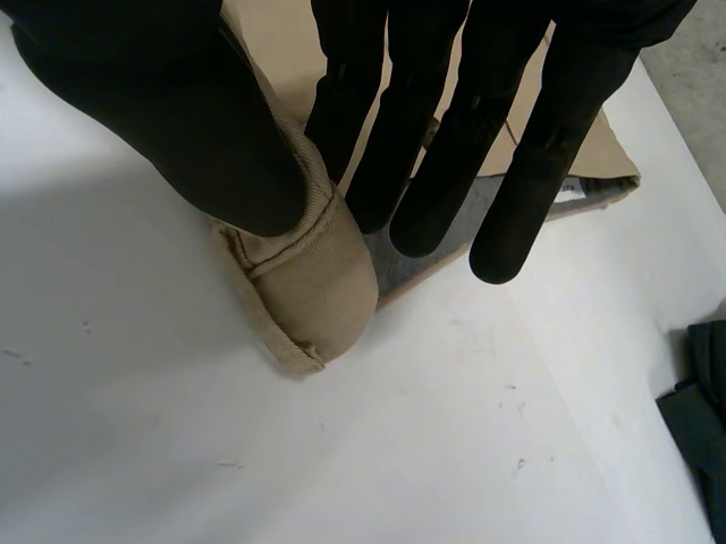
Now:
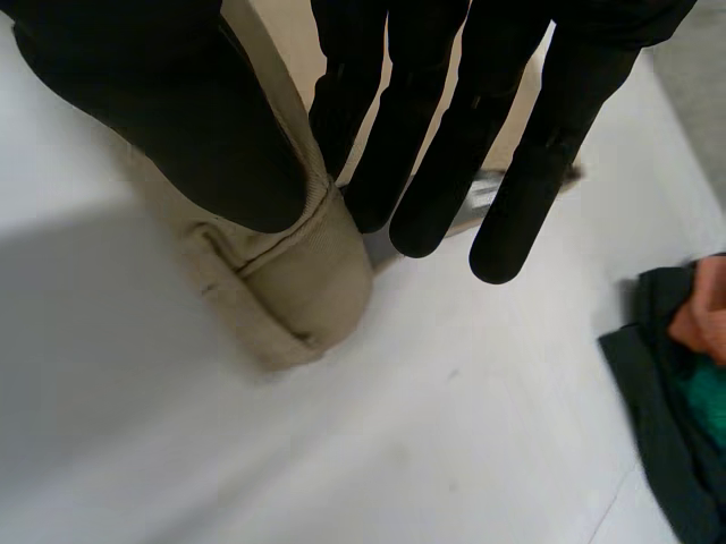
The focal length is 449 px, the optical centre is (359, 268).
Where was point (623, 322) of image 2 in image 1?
[677, 378]
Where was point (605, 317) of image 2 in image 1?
[660, 374]
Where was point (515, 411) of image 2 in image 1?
[586, 497]
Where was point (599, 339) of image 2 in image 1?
[656, 401]
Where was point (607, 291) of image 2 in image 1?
[658, 343]
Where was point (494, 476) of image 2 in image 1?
out of view
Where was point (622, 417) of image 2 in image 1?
[689, 491]
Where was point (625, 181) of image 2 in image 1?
[659, 222]
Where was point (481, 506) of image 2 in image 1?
out of view
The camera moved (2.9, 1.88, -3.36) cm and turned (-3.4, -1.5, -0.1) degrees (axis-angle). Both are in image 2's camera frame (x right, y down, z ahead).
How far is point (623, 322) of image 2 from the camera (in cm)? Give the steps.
In image 1: (677, 378)
Lens distortion: small
Corrected for the turn = (677, 378) rotated by (3.4, 1.5, 0.1) degrees = (691, 353)
Parallax in x = 691 - 623 = 68 px
Pixels from centre = 691 - 359 = 332 px
Depth = (focal length · move right - pixels from centre · move ahead) / parallax = (449 · 2.9 - 332 · (-3.36)) / 68 = (1302.1 - (-1115.52)) / 68 = 2417.62 / 68 = 35.6 cm
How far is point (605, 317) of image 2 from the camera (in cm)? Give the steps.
In image 1: (660, 374)
Lens distortion: small
Corrected for the turn = (660, 374) rotated by (3.4, 1.5, 0.1) degrees = (673, 348)
Parallax in x = 673 - 605 = 68 px
Pixels from centre = 673 - 359 = 314 px
Depth = (focal length · move right - pixels from centre · move ahead) / parallax = (449 · 2.9 - 314 · (-3.36)) / 68 = (1302.1 - (-1055.04)) / 68 = 2357.14 / 68 = 34.7 cm
